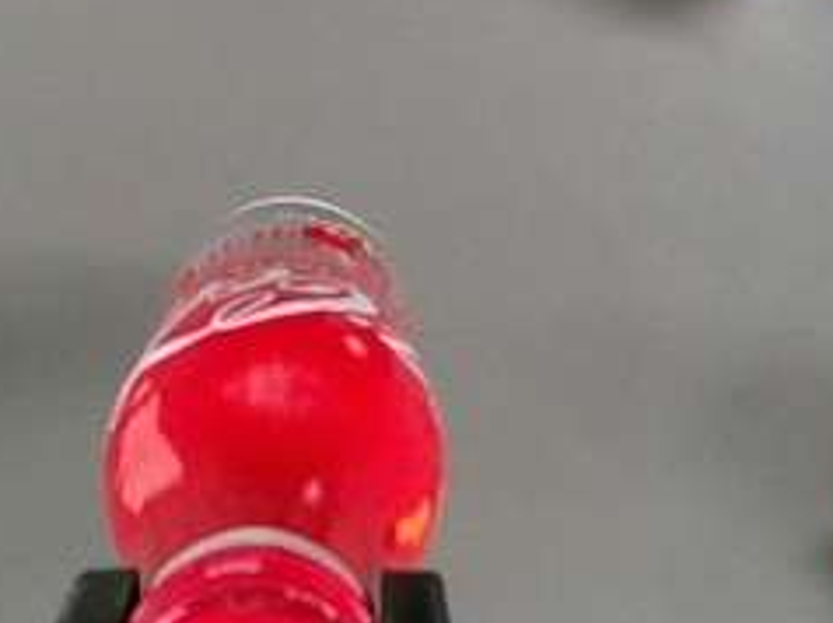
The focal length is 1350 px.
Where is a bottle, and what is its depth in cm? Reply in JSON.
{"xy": [278, 442], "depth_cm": 17.7}
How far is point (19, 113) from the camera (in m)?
0.517
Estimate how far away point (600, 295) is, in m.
0.531
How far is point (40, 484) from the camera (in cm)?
53.9
